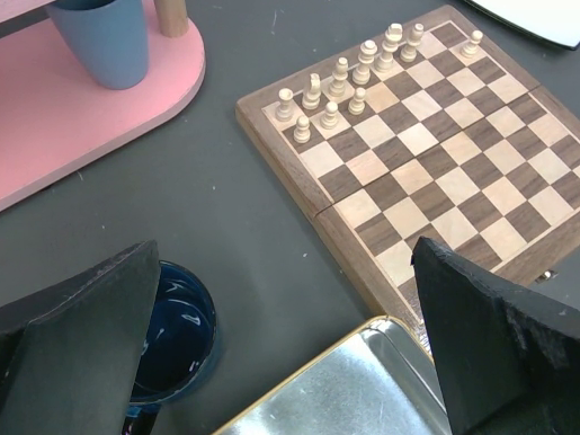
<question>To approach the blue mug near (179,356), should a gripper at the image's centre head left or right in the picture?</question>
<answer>left</answer>
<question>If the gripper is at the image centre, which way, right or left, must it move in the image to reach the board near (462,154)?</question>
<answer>right</answer>
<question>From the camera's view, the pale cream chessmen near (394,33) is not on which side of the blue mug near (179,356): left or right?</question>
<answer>left</answer>
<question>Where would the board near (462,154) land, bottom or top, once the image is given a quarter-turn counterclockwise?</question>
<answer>top</answer>
